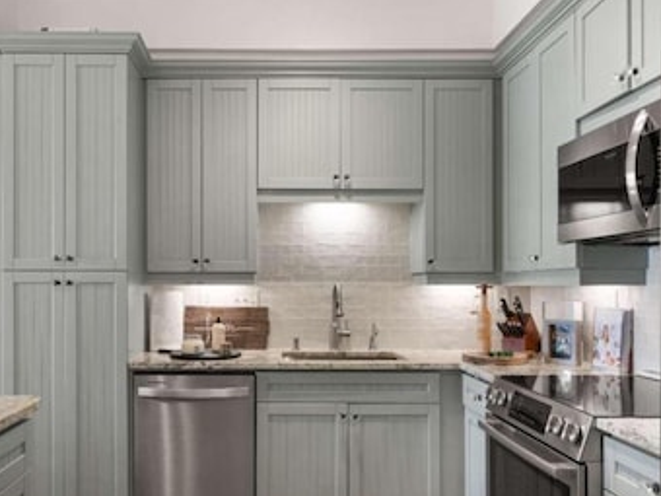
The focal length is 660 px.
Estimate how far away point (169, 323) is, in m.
4.008
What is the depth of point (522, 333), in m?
3.656
